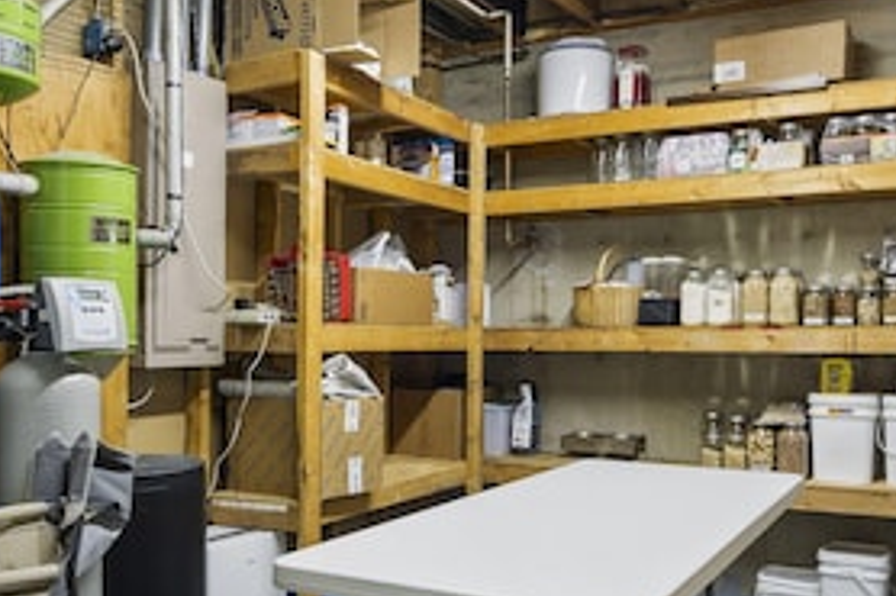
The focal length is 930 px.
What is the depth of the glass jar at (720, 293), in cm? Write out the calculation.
Edge pixels: (722, 267), (722, 326)
Real span ≈ 24.6 cm
Span in pixels = 326 - 267 = 59 px
Depth = focal length × real span / span in pixels = 930 × 24.6 / 59 = 387.8 cm
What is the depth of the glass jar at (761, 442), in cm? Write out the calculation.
Edge pixels: (766, 406), (762, 470)
Real span ≈ 26.2 cm
Span in pixels = √((766 - 762)² + (470 - 406)²) = 64 px
Depth = focal length × real span / span in pixels = 930 × 26.2 / 64 = 380.7 cm
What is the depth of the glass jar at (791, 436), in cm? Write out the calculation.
Edge pixels: (795, 403), (792, 473)
Real span ≈ 28.6 cm
Span in pixels = √((795 - 792)² + (473 - 403)²) = 70 px
Depth = focal length × real span / span in pixels = 930 × 28.6 / 70 = 380.0 cm
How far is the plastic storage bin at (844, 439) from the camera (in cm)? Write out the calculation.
Edge pixels: (843, 393), (843, 486)
Real span ≈ 36.0 cm
Span in pixels = 486 - 393 = 93 px
Depth = focal length × real span / span in pixels = 930 × 36.0 / 93 = 360.0 cm
